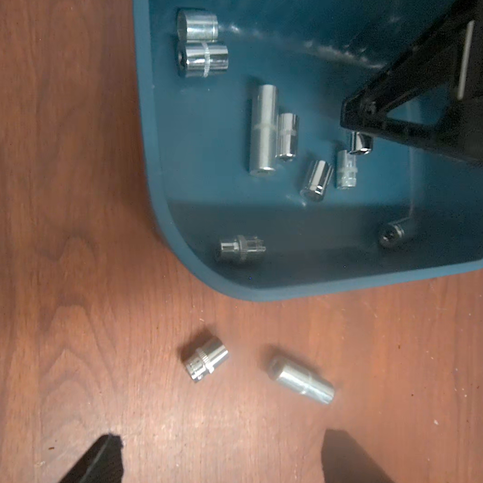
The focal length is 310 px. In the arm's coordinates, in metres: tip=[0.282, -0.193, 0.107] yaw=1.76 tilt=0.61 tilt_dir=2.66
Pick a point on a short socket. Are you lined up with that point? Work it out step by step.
Short socket: pixel (205, 360)
Where the gripper would land if lowered vertically: (162, 355)
Gap right in the image ~ 0.022 m
Gap up in the image ~ -0.002 m
Image right, in the arm's axes = (cos(yaw), sin(yaw)) = (cos(1.76), sin(1.76)) = (-0.188, 0.982)
Image up, in the arm's axes = (-sin(yaw), cos(yaw)) = (-0.982, -0.188)
Move = gap right * image right + gap up * image up = 0.022 * (-0.188, 0.982) + (-0.002) * (-0.982, -0.188) = (-0.002, 0.022) m
Goal = tip + move = (0.282, -0.193) + (-0.002, 0.022) = (0.280, -0.171) m
Length of the move = sqrt((-0.002)**2 + 0.022**2) = 0.022 m
Lined up (within 0.02 m)? 0.022 >= 0.02, so no
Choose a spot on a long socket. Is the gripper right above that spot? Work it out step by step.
Long socket: pixel (302, 379)
Where the gripper would land if lowered vertically: (162, 355)
Gap right in the image ~ 0.090 m
Gap up in the image ~ -0.021 m
Image right, in the arm's axes = (cos(yaw), sin(yaw)) = (cos(1.76), sin(1.76)) = (-0.188, 0.982)
Image up, in the arm's axes = (-sin(yaw), cos(yaw)) = (-0.982, -0.188)
Move = gap right * image right + gap up * image up = 0.090 * (-0.188, 0.982) + (-0.021) * (-0.982, -0.188) = (0.004, 0.092) m
Goal = tip + move = (0.282, -0.193) + (0.004, 0.092) = (0.286, -0.101) m
Length of the move = sqrt(0.004**2 + 0.092**2) = 0.092 m
Lined up (within 0.02 m)? 0.092 >= 0.02, so no
